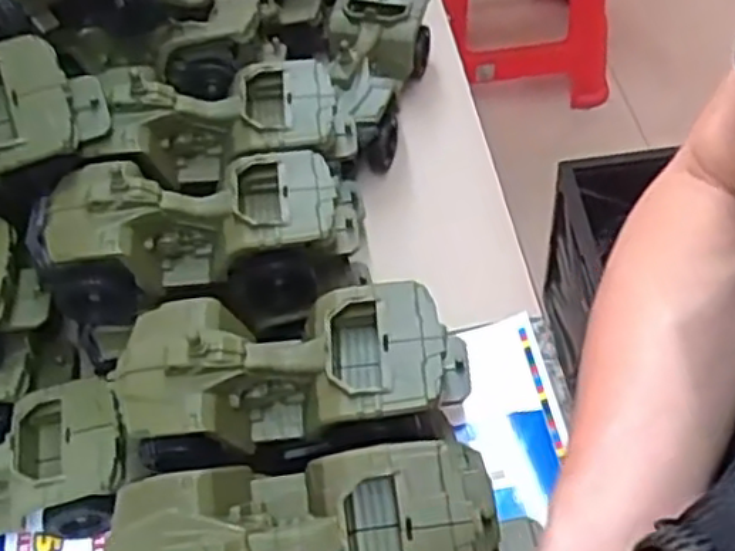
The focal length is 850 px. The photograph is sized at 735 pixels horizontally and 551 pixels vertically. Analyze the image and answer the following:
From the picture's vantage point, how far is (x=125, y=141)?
21.53 inches

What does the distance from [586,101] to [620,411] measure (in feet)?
4.743

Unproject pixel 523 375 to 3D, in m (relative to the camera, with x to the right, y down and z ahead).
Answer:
(0.106, 0.068, 0.576)

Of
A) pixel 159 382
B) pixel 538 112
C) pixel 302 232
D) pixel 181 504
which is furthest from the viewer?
pixel 538 112

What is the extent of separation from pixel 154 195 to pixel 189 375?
0.392ft

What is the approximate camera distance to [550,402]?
565 millimetres

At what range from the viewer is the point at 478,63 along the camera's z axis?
157.4 cm

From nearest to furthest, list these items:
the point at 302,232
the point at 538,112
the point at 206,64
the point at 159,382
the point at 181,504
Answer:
1. the point at 181,504
2. the point at 159,382
3. the point at 302,232
4. the point at 206,64
5. the point at 538,112

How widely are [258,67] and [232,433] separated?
259 millimetres

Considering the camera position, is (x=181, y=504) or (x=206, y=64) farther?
(x=206, y=64)

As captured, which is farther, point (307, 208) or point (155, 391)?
point (307, 208)

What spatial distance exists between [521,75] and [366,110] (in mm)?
1040

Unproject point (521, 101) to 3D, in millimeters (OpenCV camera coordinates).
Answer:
(295, -334, 1636)

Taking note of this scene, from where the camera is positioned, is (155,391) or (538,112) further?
(538,112)

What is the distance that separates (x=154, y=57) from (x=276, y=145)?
14.6 cm

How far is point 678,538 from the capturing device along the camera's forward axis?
0.270 meters

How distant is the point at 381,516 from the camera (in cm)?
42.6

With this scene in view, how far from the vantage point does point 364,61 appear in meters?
0.668

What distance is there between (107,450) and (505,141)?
1.276m

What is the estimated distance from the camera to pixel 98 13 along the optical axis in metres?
0.590

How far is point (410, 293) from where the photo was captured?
46.6cm

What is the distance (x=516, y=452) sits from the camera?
0.549m

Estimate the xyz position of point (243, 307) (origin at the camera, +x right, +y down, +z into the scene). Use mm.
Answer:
(-79, 20, 543)
